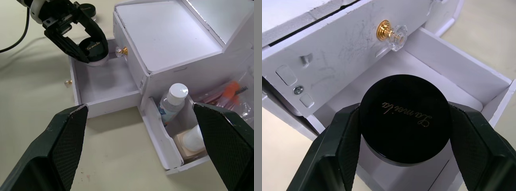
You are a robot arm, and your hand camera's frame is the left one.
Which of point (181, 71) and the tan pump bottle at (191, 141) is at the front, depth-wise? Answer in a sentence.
In the comparison between point (181, 71) and the tan pump bottle at (191, 141), the closer to the camera is the tan pump bottle at (191, 141).
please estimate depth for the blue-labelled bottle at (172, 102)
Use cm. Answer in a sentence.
From where the picture was taken, the blue-labelled bottle at (172, 102) is about 19.9 cm away.
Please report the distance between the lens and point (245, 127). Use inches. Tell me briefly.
Point (245, 127) is at a depth of 2.6 in.
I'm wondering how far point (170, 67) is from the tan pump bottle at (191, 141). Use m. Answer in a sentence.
The vector from the tan pump bottle at (191, 141) to point (170, 67) has a length of 0.094 m.
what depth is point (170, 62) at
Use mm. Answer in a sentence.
From where the picture was taken, point (170, 62) is about 207 mm away.
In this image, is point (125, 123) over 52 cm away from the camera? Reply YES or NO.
NO.
